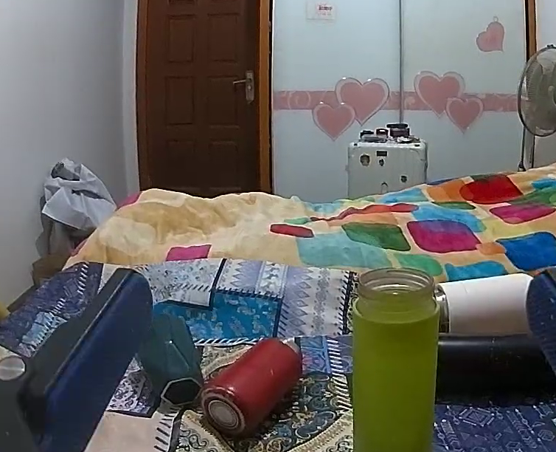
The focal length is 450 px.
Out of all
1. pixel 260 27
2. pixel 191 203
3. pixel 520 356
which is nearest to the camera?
pixel 520 356

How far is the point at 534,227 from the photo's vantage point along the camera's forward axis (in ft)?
3.249

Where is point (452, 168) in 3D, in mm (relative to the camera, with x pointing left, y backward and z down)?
(-951, -2340, -302)

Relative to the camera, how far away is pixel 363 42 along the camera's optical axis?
2.197 metres

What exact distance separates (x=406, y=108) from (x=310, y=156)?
22.73 inches

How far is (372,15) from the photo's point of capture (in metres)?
2.153

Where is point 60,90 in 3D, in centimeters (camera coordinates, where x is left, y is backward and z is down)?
(109.8, -198.8, -61.1)

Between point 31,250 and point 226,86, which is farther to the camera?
point 226,86

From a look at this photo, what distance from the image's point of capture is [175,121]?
295.8 cm

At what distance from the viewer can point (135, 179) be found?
10.002 ft

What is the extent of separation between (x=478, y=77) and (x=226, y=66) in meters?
1.596

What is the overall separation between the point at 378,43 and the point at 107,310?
2.371 metres

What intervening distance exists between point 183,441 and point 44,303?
1.808ft

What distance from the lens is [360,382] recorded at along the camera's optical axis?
1.011 ft

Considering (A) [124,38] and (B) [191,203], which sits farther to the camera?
(A) [124,38]

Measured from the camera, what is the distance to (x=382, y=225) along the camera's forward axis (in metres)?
1.030

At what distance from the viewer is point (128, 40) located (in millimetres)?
2797

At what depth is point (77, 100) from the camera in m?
2.183

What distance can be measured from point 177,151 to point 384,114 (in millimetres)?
1448

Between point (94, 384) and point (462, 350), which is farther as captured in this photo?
point (462, 350)

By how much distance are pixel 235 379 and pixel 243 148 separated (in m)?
2.657

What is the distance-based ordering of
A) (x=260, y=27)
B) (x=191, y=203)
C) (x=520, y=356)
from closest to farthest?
(x=520, y=356)
(x=191, y=203)
(x=260, y=27)

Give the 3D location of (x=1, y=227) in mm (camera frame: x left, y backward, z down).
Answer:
(1082, -1534, 54)
